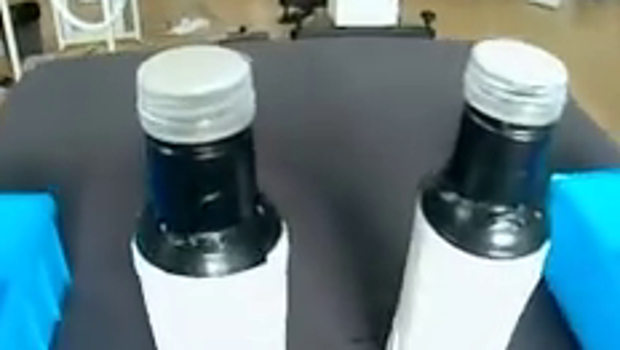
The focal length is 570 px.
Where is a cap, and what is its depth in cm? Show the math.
Position in the image: (193, 92)
Endpoints: (137, 94), (252, 94)
Size in pixels = 252 - 137 = 115 px
Physical size ~ 3.7 cm
Distance from the camera = focal length * physical size / size in pixels = 570 * 3.7 / 115 = 18.3 cm
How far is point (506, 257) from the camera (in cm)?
21.9
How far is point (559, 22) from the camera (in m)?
3.15
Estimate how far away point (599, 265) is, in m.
0.30
